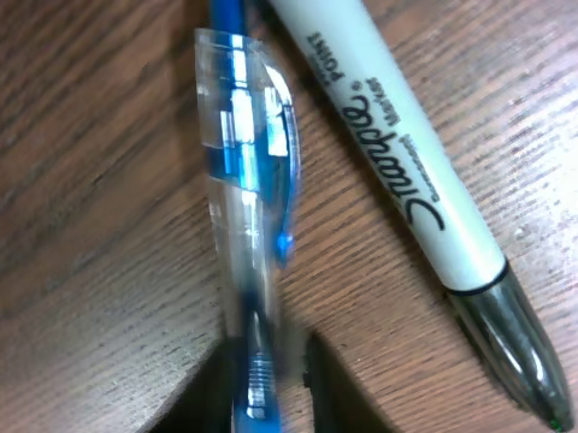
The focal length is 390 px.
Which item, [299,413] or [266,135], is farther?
[299,413]

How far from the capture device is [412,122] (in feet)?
0.205

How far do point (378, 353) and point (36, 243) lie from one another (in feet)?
0.278

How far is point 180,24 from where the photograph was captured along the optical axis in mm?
68

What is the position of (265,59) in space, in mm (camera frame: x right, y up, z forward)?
(-4, 27, 67)

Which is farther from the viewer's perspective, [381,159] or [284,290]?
[284,290]

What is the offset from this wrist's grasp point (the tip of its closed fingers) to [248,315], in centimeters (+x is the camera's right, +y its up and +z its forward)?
(-0.5, 1.2, -0.7)

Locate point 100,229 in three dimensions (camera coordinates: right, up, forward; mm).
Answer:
(-42, -3, 84)

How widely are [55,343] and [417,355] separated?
0.092m

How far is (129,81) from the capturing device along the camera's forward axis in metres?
0.072

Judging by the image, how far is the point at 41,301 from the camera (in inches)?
3.65

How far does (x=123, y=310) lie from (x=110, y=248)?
1.7 cm

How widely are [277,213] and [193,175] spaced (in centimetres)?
1.9

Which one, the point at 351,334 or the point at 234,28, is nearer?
the point at 234,28

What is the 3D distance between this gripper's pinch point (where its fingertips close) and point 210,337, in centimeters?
1.6

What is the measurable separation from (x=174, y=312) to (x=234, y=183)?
3.9cm

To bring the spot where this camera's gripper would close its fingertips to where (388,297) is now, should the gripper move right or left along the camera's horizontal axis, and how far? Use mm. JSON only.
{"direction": "right", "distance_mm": 27}

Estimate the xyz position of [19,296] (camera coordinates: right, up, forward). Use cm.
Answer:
(-6.6, -2.0, 9.2)

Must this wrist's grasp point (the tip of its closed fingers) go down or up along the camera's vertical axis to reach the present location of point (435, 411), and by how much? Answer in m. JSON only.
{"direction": "down", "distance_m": 0.017}

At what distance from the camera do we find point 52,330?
96mm

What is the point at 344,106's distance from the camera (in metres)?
0.063

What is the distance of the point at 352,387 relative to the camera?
68 mm

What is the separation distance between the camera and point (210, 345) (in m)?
0.097

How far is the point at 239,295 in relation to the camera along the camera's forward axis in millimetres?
86

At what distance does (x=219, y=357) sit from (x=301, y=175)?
0.133ft
